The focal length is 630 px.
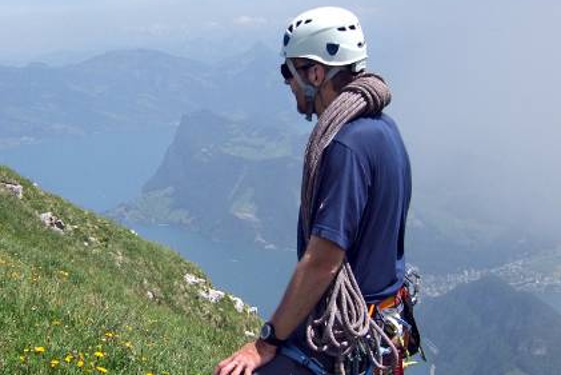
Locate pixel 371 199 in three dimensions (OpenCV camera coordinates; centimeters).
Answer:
(58, 8, 418)

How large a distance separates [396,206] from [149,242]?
68.4ft

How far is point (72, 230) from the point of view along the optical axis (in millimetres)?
22016

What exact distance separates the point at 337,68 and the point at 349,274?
4.62 feet

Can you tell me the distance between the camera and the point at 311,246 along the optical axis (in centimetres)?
402

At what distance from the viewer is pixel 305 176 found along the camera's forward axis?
13.9ft

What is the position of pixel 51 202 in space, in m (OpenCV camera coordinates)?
(-8.66, 0.55, 23.24)

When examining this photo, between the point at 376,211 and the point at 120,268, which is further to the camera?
the point at 120,268

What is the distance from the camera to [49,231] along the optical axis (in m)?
21.2

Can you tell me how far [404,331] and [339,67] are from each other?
1.91m

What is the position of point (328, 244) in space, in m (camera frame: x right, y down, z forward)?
(0.29, 0.36, 3.97)

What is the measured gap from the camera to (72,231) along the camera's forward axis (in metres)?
21.9

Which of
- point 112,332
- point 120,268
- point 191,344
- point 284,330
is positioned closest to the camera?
point 284,330

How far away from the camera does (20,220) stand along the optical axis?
20.9 meters

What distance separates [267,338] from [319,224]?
34.6 inches

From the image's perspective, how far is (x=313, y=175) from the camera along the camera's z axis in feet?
13.6

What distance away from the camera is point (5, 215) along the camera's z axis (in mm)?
20670

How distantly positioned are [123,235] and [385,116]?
2078 centimetres

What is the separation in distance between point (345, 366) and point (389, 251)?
82cm

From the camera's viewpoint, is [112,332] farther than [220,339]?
No

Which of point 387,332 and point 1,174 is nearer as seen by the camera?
point 387,332

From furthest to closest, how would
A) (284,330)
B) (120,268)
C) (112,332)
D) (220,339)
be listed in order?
(120,268) > (220,339) > (112,332) > (284,330)

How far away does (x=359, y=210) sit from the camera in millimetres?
3991
